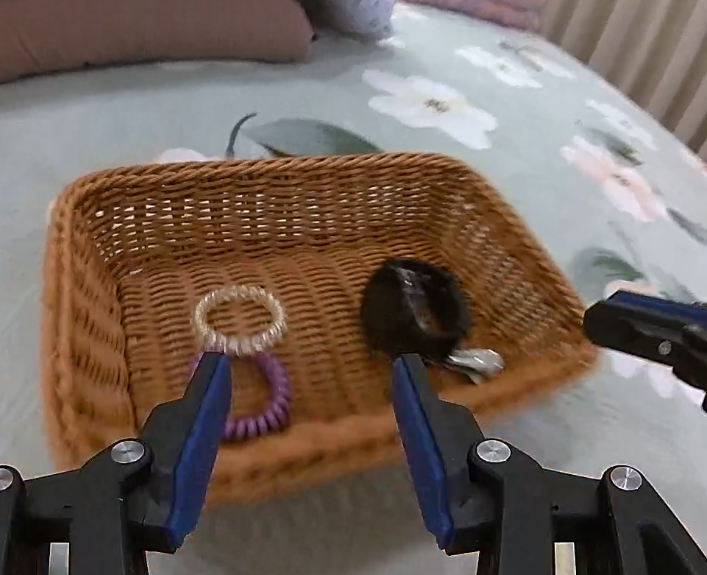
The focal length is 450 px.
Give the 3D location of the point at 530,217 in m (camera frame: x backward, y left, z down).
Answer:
(-0.430, -0.179, -0.067)

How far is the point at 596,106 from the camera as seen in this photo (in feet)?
2.83

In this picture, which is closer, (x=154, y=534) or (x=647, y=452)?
(x=154, y=534)

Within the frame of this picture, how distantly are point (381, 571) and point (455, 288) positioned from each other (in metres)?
0.16

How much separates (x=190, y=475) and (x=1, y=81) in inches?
20.71

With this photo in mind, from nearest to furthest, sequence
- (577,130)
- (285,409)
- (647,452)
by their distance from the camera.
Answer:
(285,409) → (647,452) → (577,130)

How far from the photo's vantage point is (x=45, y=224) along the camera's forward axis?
26.3cm

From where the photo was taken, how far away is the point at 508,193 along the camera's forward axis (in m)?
0.45

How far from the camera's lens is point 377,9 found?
23.77 inches

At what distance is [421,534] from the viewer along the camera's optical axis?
0.675 ft

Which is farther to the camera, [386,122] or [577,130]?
[577,130]

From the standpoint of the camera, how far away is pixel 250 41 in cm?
49.2

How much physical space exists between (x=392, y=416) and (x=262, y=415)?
0.202 feet

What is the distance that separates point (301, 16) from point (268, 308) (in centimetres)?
46.1

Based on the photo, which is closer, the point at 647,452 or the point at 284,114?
the point at 647,452

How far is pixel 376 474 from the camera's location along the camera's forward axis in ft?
0.73

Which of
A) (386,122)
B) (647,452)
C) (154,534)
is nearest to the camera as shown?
(154,534)

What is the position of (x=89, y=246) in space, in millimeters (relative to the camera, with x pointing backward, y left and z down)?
(-212, 140, -20)

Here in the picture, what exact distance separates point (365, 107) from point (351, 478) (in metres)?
0.42

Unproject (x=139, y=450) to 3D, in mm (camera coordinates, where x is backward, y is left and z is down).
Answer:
(-75, 39, 32)

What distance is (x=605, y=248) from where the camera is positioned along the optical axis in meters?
0.43

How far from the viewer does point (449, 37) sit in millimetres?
877

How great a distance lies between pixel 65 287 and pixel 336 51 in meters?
0.58
